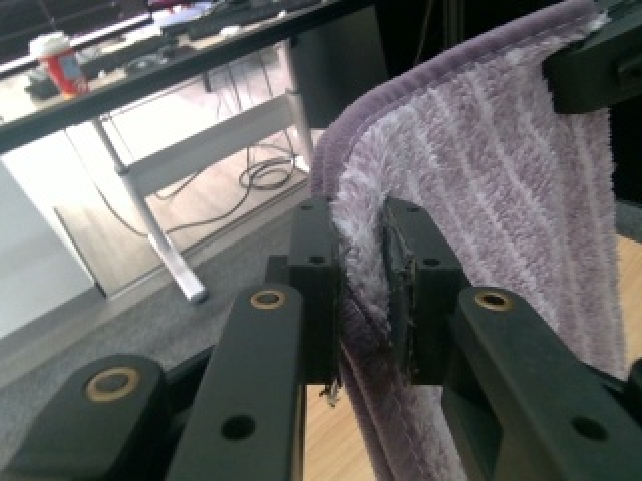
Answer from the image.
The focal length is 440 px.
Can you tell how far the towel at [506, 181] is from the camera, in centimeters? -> ~14.2 cm
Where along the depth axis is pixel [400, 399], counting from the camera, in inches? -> ~3.6 in
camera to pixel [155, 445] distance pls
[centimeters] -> ~5.6 cm
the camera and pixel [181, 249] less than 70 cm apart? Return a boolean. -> False
